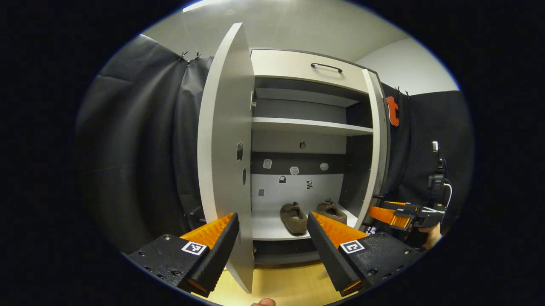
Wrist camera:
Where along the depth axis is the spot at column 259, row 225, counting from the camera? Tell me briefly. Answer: 48.5 cm.
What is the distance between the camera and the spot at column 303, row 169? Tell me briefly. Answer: About 60.8 cm from the camera.
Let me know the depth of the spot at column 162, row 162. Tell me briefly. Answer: 48.0 cm, roughly.
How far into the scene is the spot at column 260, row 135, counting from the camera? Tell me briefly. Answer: I'd say 58.2 cm.
